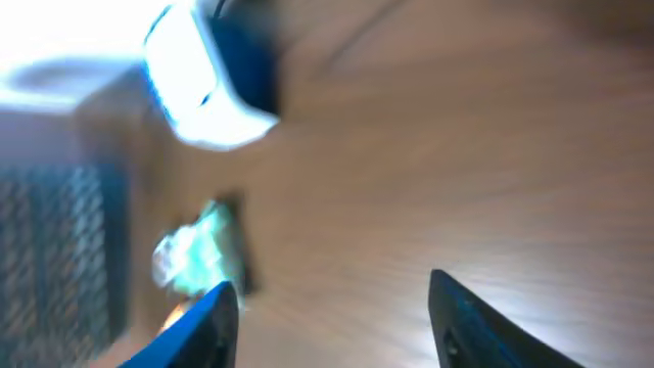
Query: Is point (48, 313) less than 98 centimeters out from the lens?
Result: Yep
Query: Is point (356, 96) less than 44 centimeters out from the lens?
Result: Yep
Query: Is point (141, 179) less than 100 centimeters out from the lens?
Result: Yep
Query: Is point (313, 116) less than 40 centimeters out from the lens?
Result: Yep
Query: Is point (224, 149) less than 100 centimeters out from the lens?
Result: Yep
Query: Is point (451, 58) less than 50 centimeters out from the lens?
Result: Yep
